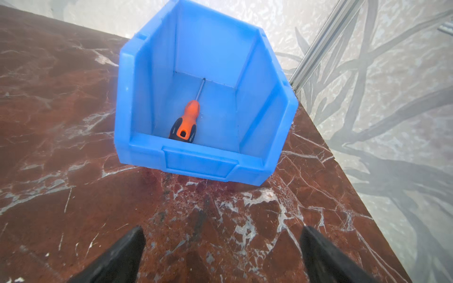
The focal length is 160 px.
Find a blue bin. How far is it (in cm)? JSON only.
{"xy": [203, 166], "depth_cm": 16.5}
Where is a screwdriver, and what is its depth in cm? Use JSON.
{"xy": [189, 117], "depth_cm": 21.2}
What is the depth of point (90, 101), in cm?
22.1
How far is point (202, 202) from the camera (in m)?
0.183
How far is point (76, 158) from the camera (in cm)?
17.1
